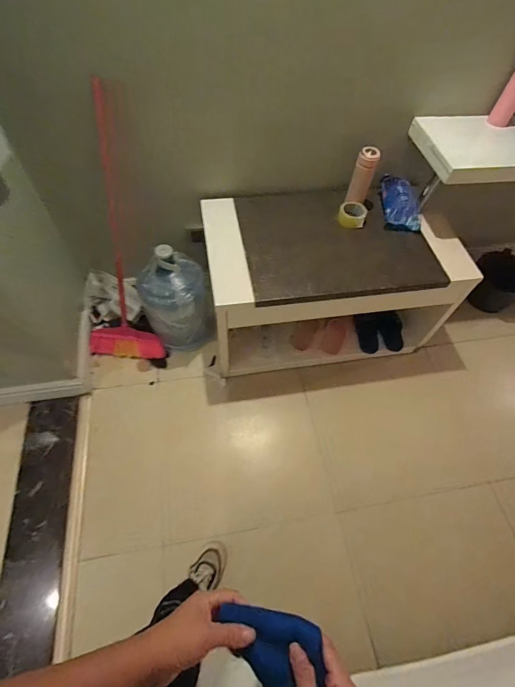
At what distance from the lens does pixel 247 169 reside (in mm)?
1479

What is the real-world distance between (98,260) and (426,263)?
127.2cm

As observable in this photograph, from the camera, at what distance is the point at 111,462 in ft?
4.012

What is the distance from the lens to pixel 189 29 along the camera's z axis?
1.171 meters

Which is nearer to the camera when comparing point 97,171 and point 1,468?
point 1,468

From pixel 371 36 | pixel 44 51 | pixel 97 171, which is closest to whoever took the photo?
pixel 44 51

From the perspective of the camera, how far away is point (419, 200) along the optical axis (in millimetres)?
1245

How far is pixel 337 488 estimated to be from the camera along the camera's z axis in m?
1.215

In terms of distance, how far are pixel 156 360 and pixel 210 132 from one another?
917 mm

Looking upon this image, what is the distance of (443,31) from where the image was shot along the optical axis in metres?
1.062

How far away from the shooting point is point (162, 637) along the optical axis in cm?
35.6

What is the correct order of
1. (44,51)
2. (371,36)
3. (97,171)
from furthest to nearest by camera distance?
(97,171), (371,36), (44,51)

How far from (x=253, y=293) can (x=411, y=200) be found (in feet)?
2.163

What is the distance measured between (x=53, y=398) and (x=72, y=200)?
2.441 ft

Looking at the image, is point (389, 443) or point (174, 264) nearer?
point (174, 264)

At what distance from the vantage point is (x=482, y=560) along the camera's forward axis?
3.579ft

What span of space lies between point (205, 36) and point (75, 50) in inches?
16.78

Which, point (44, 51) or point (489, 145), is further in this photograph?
point (489, 145)

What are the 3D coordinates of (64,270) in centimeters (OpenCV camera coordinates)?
(-79.6, -30.2, 143.8)

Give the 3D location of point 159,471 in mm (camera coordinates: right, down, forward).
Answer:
(-346, 454, 1238)

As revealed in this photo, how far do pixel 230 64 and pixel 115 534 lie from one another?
166.6cm

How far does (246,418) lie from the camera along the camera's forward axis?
1.349 m

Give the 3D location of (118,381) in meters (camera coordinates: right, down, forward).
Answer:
(-0.535, 0.144, 1.343)
